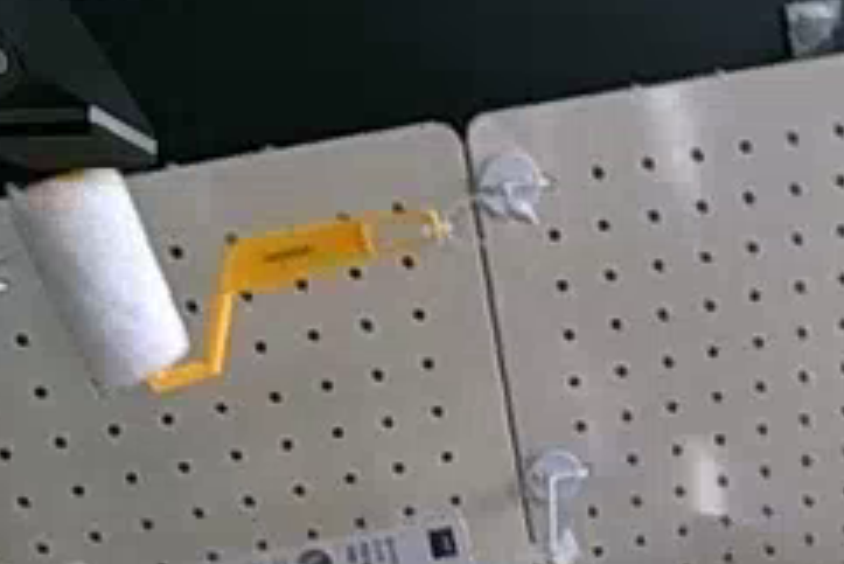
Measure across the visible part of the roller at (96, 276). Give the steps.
Real size ≈ 4.1 cm
Edge pixels: (50, 298), (151, 250)
Apparent size = √((151 − 50)² + (298 − 250)²) = 112 px
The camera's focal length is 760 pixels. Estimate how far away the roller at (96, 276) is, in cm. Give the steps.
Distance = focal length × real size ÷ apparent size = 760 × 4.1 ÷ 112 = 27.8 cm
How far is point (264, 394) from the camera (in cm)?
41.7
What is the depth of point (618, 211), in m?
0.423
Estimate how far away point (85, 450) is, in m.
0.409
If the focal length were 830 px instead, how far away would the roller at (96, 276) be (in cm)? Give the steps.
Distance = focal length × real size ÷ apparent size = 830 × 4.1 ÷ 112 = 30.4 cm
